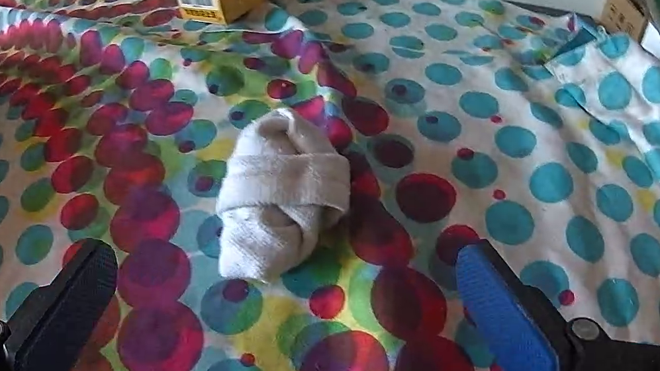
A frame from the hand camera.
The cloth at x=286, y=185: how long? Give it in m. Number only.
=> 0.066
